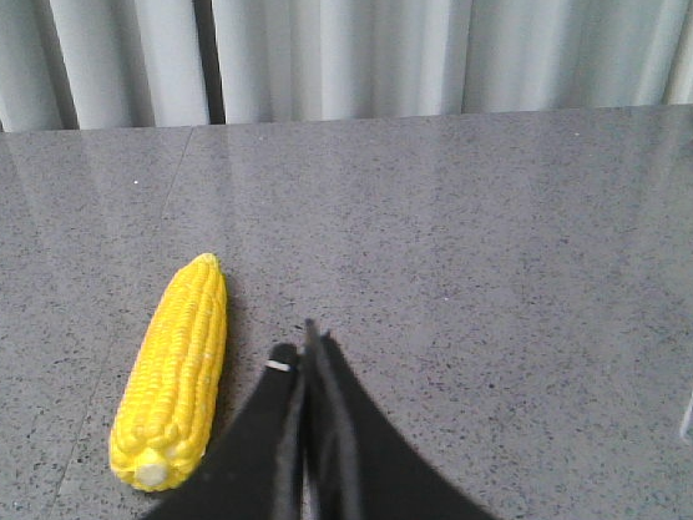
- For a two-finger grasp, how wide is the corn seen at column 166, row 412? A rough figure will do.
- roughly 4 centimetres
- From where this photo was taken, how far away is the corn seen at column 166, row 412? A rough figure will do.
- roughly 29 centimetres
